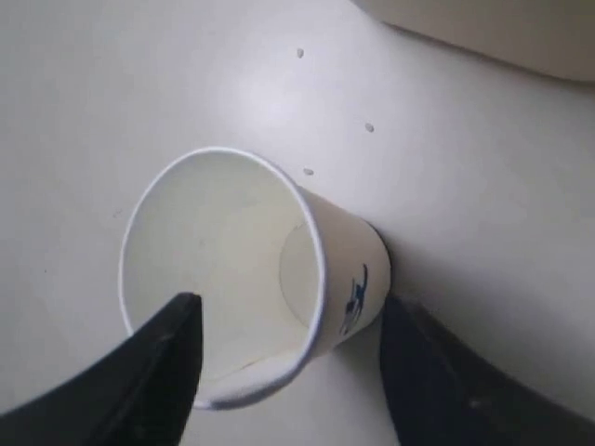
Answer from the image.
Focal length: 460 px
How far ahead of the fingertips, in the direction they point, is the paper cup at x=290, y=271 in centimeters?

Something like 9.1cm.

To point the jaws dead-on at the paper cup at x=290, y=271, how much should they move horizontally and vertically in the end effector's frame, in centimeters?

The gripper should go 0.1cm left and 3.4cm down.

